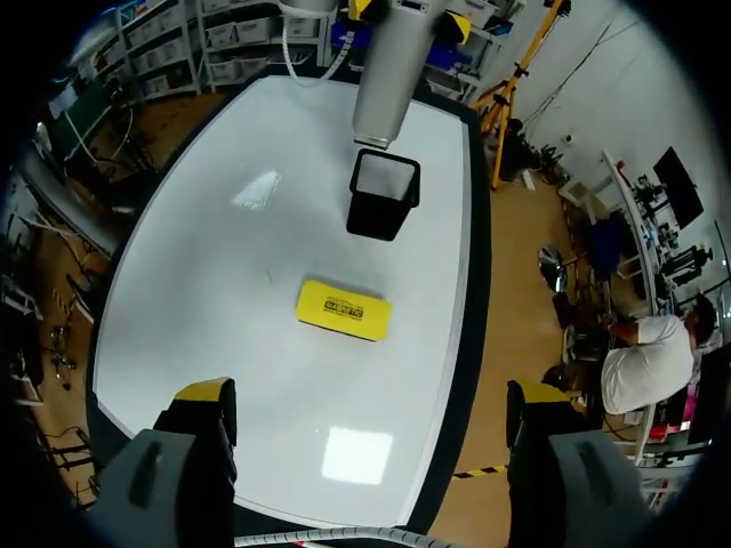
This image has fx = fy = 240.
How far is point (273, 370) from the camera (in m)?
0.266
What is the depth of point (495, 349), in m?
1.171
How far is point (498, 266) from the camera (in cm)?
134.3
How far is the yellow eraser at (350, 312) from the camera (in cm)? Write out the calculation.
Actual span ≈ 10.8 cm
Edge pixels: (300, 298), (389, 324)
Span in pixels = sqrt((389 - 300)^2 + (324 - 298)^2) = 93 px
Distance from the camera = focal length * actual span / span in pixels = 240 * 10.8 / 93 = 27.9 cm
